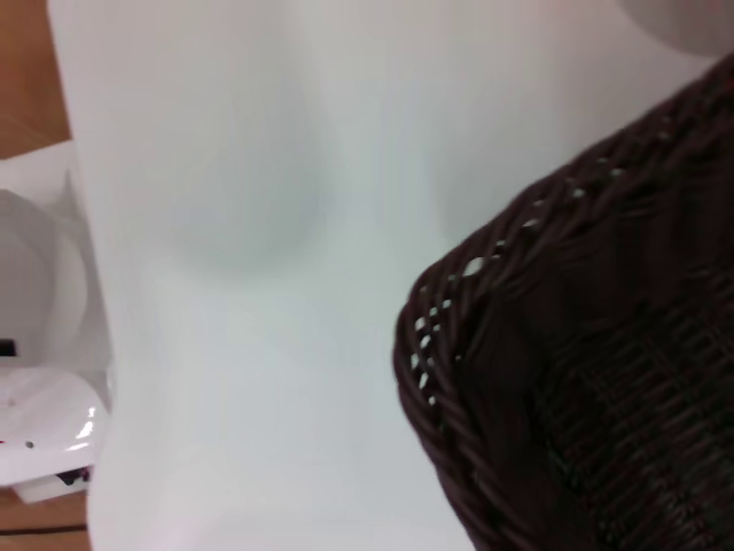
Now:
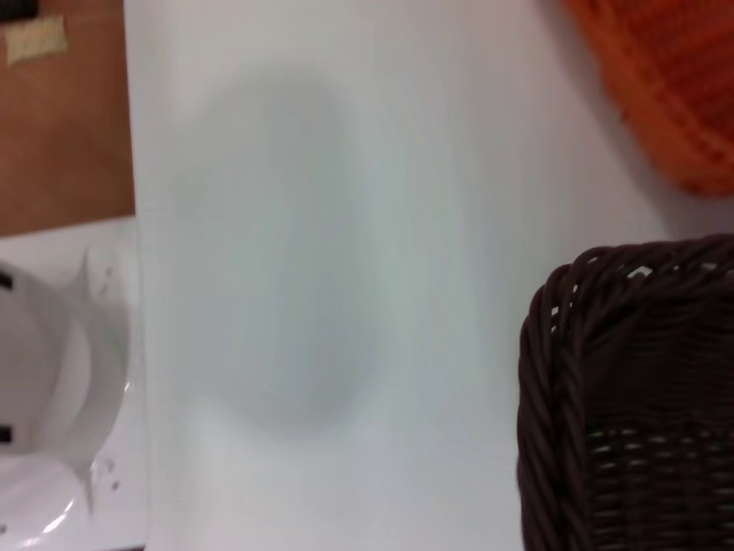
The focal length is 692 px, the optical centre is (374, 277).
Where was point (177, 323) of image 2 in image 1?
[115, 177]
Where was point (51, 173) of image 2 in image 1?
[27, 100]
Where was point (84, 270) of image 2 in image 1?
[68, 187]
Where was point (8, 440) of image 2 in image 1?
[12, 354]
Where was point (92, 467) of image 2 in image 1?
[107, 382]
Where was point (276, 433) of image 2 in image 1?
[231, 276]
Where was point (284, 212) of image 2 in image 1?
[212, 46]
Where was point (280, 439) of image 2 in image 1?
[235, 281]
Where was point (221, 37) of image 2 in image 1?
out of view
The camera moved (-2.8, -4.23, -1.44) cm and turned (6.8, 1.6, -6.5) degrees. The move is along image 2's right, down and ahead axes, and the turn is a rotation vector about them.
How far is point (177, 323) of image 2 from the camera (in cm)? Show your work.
In image 1: (115, 177)
Lens distortion: small
Corrected for the turn = (115, 177) rotated by (-6.8, -1.6, 6.5) degrees = (105, 229)
Shift in y = 229 − 323 = -94 px
Pixels from centre = 229 − 277 = -48 px
Depth = (focal length × move down − pixels from centre × move ahead) / shift = (692 × (-4.23) − (-48) × (-1.44)) / (-94) = (-2927.16 − 69.12) / (-94) = -2996.28 / (-94) = 31.9 cm
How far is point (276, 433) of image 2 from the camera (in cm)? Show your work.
In image 1: (231, 276)
Lens distortion: small
Corrected for the turn = (231, 276) rotated by (-6.8, -1.6, 6.5) degrees = (206, 341)
Shift in y = 341 − 433 = -92 px
Pixels from centre = 341 − 277 = 64 px
Depth = (focal length × move down − pixels from centre × move ahead) / shift = (692 × (-4.23) − 64 × (-1.44)) / (-92) = (-2927.16 − (-92.16)) / (-92) = -2835 / (-92) = 30.8 cm
